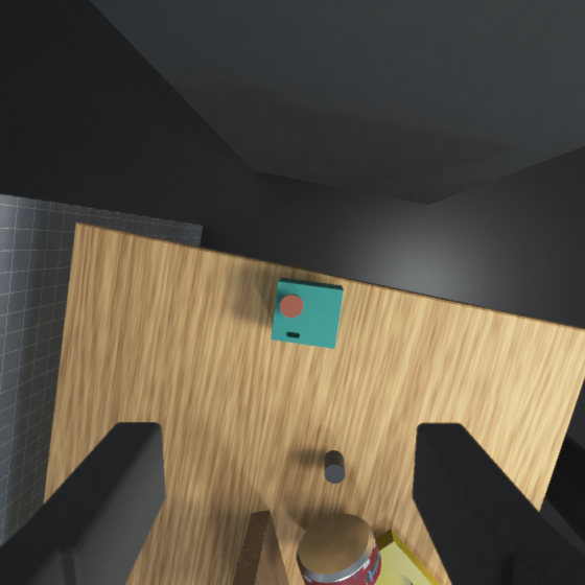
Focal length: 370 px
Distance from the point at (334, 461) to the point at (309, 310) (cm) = 17.2
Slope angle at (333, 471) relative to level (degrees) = 1
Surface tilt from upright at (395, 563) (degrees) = 90
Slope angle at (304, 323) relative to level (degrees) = 0
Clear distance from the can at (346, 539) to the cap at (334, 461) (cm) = 5.1
